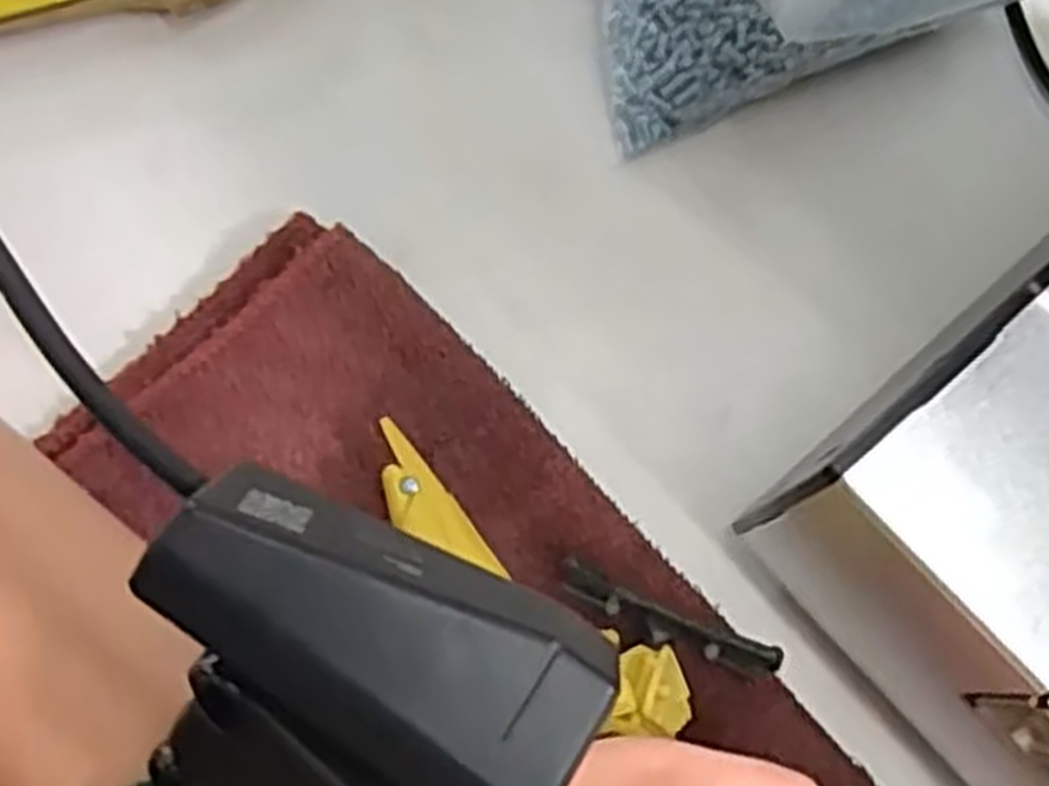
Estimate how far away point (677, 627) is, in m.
0.234
